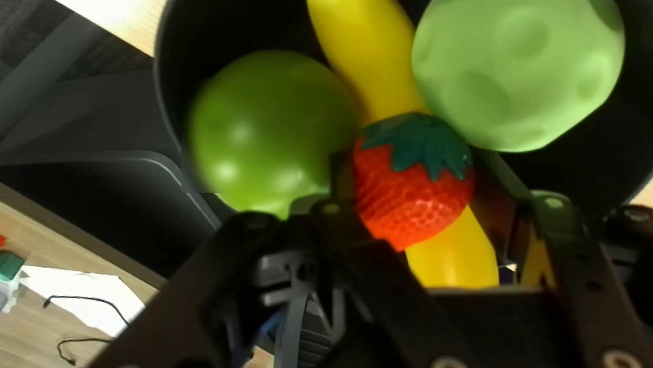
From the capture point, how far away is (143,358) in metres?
0.08

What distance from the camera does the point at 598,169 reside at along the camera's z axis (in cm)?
17.5

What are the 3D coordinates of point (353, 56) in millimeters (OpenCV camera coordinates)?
(11, -49, 177)

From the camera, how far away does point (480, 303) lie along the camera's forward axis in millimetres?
93

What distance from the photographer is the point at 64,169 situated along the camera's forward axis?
1.11 m

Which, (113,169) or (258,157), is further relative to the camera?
(113,169)

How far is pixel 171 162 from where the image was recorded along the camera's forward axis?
1019 millimetres

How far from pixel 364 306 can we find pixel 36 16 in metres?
1.48

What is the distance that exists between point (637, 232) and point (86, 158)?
1143mm

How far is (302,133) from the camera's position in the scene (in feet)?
0.54

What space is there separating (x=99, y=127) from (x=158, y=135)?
196mm

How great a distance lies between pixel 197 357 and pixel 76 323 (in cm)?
121.8

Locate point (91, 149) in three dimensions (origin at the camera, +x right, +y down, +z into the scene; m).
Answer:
(-0.545, -0.082, 1.088)

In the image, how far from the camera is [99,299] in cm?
96.8

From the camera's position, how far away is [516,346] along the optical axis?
0.270 ft

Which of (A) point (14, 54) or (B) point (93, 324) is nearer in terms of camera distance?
(B) point (93, 324)

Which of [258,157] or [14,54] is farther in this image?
[14,54]
